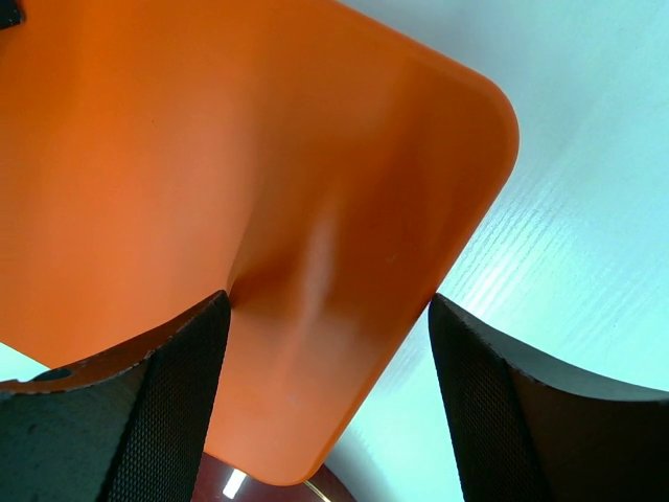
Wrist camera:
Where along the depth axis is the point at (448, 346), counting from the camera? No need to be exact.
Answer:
123 millimeters
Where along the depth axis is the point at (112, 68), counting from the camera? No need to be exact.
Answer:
130 millimeters
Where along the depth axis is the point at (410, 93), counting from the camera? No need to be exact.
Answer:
117 millimeters
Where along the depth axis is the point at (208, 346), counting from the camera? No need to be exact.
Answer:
121 millimeters
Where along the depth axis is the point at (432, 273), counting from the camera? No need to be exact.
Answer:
134 millimeters
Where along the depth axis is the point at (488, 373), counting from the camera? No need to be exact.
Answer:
92 millimeters
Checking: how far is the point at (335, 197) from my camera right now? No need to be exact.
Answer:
131 millimeters
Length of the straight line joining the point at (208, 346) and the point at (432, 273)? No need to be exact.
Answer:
74 millimeters
